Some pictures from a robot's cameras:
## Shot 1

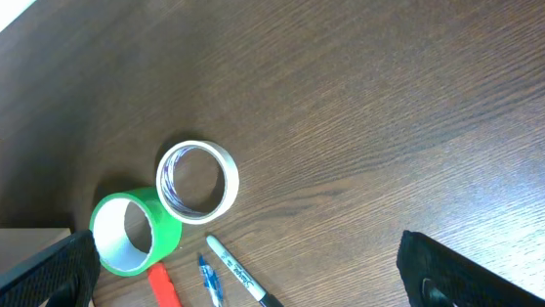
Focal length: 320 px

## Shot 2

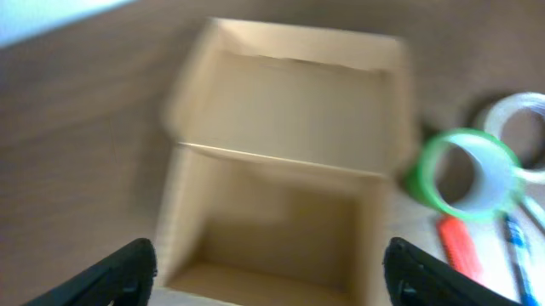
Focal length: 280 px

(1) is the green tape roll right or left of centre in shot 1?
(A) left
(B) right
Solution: A
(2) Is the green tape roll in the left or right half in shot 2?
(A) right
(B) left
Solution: A
